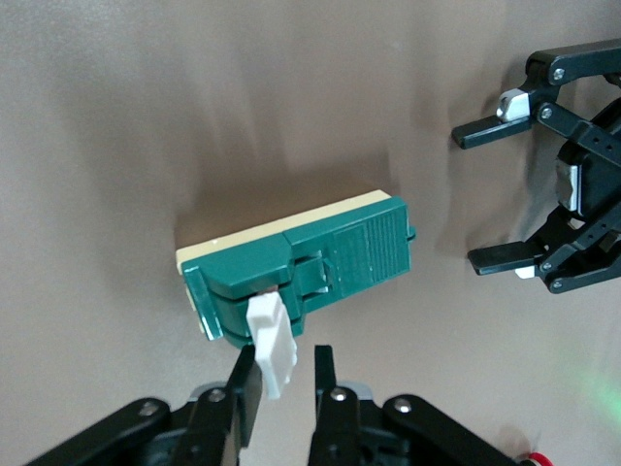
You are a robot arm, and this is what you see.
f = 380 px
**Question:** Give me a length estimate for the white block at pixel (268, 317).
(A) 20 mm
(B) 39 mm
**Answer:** B

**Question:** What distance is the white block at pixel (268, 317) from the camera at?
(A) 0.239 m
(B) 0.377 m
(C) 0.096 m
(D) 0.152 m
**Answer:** D

